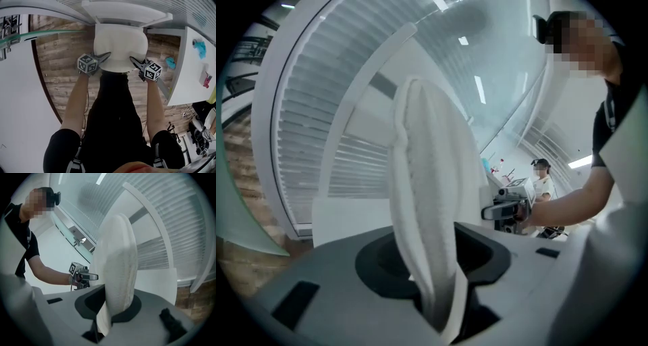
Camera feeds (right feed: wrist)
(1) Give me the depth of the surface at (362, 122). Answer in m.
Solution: 0.162 m.
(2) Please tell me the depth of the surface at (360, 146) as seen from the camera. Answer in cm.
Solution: 21.0 cm.
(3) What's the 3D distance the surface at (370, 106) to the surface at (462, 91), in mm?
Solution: 305 mm.
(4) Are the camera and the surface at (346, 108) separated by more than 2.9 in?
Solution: Yes.
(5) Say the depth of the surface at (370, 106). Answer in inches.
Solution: 6.0 in.
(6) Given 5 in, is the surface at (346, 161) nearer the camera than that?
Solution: No.
